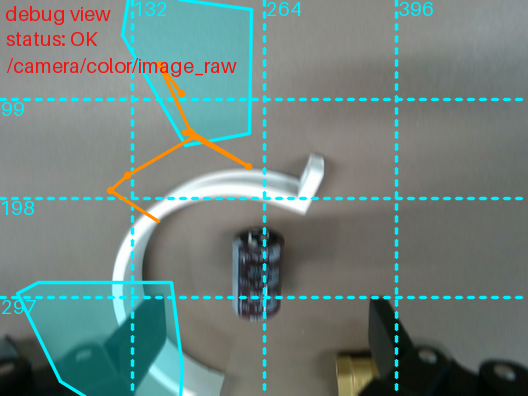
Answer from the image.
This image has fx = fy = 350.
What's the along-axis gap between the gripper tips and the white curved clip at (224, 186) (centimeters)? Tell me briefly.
Estimated 2.4cm.
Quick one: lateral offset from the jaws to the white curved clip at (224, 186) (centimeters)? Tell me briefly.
Just about 2.3cm left.
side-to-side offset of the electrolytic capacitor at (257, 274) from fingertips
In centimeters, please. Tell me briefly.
Roughly 0.7cm left.
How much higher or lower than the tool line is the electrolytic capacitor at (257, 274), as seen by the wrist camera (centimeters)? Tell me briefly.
Approximately 1.0cm up.
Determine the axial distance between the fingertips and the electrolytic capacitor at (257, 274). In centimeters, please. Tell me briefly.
Something like 2.9cm.
